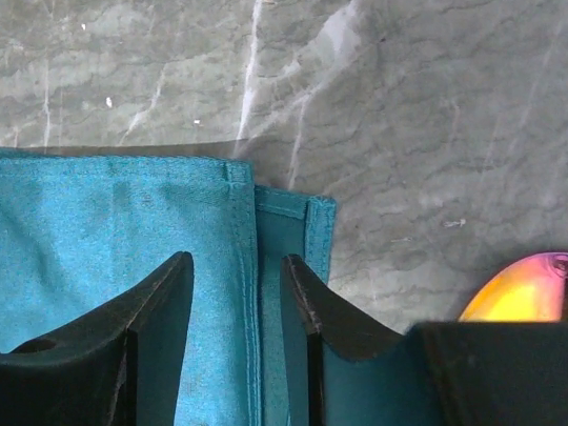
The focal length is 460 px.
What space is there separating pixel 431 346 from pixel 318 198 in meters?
0.125

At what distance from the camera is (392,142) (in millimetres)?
150

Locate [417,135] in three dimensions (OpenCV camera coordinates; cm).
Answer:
(4.2, -2.5, 14.8)

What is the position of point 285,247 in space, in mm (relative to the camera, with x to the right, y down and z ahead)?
(0, 12, 165)

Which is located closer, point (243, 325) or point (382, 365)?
point (382, 365)

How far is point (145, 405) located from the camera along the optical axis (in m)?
0.081

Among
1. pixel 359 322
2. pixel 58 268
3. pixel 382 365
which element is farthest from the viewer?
pixel 58 268

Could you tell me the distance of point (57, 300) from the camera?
0.625ft

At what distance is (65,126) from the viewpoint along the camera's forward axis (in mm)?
169

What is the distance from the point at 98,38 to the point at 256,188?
0.078 meters

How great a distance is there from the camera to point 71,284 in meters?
0.187

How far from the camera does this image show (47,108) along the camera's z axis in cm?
16.8

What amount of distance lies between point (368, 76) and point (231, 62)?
45 mm

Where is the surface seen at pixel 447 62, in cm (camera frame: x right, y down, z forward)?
(4.9, -4.6, 14.1)

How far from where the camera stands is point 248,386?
0.184m

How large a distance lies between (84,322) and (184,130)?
8.9 centimetres

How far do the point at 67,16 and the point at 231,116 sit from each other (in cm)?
7.0

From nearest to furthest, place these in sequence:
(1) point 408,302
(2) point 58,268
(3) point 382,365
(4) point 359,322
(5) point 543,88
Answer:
(3) point 382,365 → (4) point 359,322 → (5) point 543,88 → (1) point 408,302 → (2) point 58,268

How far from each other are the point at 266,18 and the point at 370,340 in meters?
0.111

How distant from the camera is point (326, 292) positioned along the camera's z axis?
104 millimetres

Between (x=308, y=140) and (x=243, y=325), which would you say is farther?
(x=243, y=325)

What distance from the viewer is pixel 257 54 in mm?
150

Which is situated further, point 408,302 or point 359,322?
point 408,302
